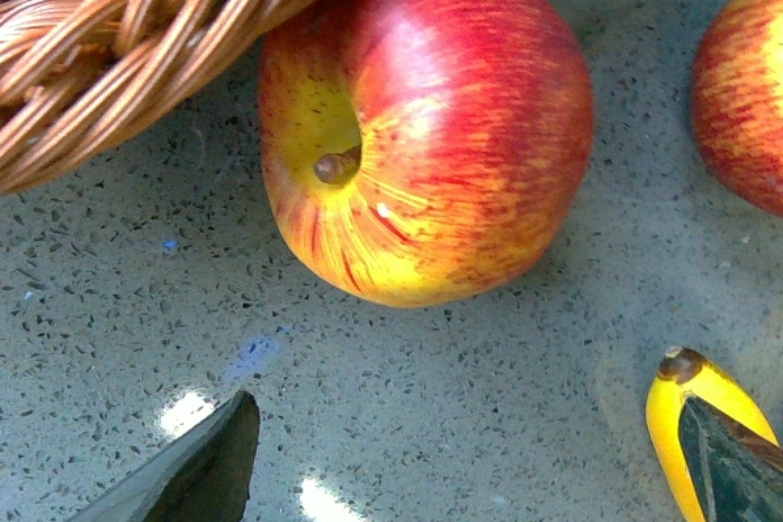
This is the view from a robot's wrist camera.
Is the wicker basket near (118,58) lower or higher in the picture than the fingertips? In the picture, the wicker basket near (118,58) appears higher than the fingertips.
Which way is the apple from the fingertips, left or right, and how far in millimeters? The lateral offset of the apple from the gripper fingertips is 8 mm to the left.
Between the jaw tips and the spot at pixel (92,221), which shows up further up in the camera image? The spot at pixel (92,221) is further up in the camera image.
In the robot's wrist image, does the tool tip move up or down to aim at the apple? Per the wrist feed, pointing the jaws at the apple needs a move up.
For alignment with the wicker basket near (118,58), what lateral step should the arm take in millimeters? The lateral move that lines the hand up with the wicker basket is 52 mm to the left.
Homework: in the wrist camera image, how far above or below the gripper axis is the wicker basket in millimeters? To line the gripper up with the wicker basket in its own frame, it must move 62 mm up.
